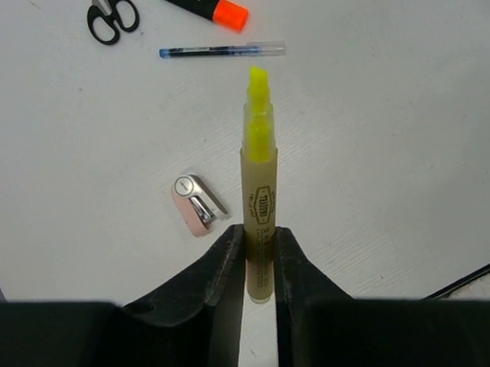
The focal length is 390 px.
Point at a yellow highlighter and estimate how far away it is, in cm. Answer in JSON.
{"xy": [257, 155], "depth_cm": 10.9}
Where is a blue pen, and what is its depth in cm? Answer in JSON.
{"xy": [269, 48], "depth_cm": 43.5}
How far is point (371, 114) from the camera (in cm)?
42.8
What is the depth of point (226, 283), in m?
0.089
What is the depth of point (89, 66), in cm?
44.7
